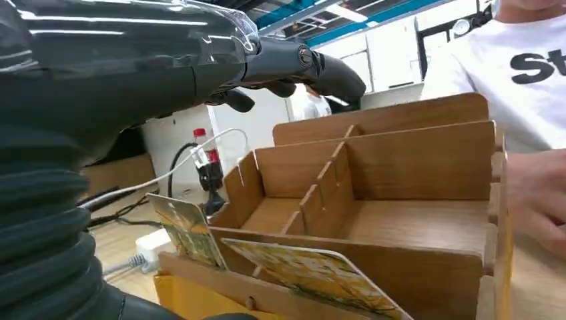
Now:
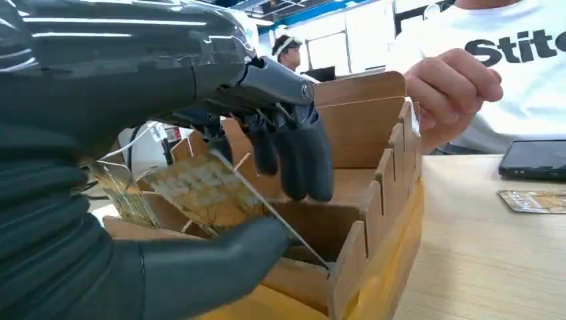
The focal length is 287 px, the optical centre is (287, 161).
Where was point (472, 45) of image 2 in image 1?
[519, 59]
